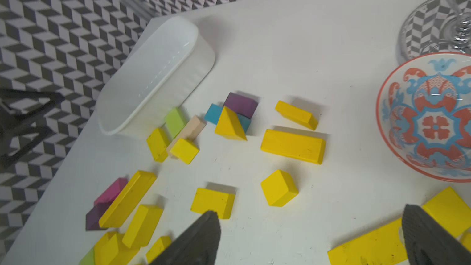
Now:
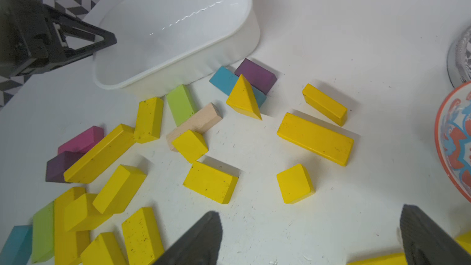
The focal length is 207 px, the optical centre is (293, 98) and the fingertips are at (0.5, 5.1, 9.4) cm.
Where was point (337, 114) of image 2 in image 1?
[305, 120]
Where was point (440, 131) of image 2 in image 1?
[383, 114]
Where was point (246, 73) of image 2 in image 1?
[231, 104]
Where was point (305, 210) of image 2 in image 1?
[291, 210]
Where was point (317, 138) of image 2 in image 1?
[292, 145]
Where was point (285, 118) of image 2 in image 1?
[265, 134]
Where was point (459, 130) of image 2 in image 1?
[410, 108]
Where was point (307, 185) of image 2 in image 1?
[285, 186]
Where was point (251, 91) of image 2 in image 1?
[236, 118]
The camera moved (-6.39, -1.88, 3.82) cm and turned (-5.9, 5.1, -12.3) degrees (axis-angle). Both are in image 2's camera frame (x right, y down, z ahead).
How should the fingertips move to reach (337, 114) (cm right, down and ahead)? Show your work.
Match in image 1: (305, 120)
Lens distortion: small
Without the rotation = (305, 120) rotated by (5.9, -5.1, 12.3) degrees = (284, 99)
Shift in x = 284 - 337 = -53 px
Pixels from centre = 284 - 293 = -9 px
Depth = (focal length * move right - pixels from centre * move ahead) / shift = (207 * (-6.39) - (-9) * 3.82) / (-53) = (-1322.73 - (-34.38)) / (-53) = -1288.35 / (-53) = 24.3 cm
Right of the camera = (x - centre x) * depth / focal length = (337 - 293) * 24.3 / 207 = 5.2 cm
Down from the camera = (y - centre y) * depth / focal length = (114 - 98) * 24.3 / 207 = 1.9 cm
Offset = (right, down, depth) - fingertips = (5.2, 1.9, 24.3) - (0.5, 5.1, 9.4) = (4.7, -3.2, 14.9) cm
Is that point where the fingertips would close? no
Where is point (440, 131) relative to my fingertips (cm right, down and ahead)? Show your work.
Match in image 1: (383, 114)
Lens distortion: small
Without the rotation = (383, 114) rotated by (5.9, -5.1, 12.3) degrees = (358, 109)
Shift in x = 358 - 440 = -82 px
Pixels from centre = 358 - 293 = 65 px
Depth = (focal length * move right - pixels from centre * move ahead) / shift = (207 * (-6.39) - 65 * 3.82) / (-82) = (-1322.73 - 248.3) / (-82) = -1571.03 / (-82) = 19.2 cm
Right of the camera: about 13.6 cm
Down from the camera: about 2.8 cm
Offset = (right, down, depth) - fingertips = (13.6, 2.8, 19.2) - (0.5, 5.1, 9.4) = (13.1, -2.3, 9.8) cm
Is that point where the fingertips would close? no
